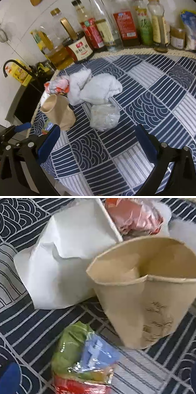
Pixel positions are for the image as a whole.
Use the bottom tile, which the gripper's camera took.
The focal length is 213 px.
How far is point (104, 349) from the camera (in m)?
0.16
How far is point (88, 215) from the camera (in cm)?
15.1
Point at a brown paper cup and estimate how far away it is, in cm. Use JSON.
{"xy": [147, 294], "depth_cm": 13.7}
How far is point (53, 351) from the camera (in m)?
0.17
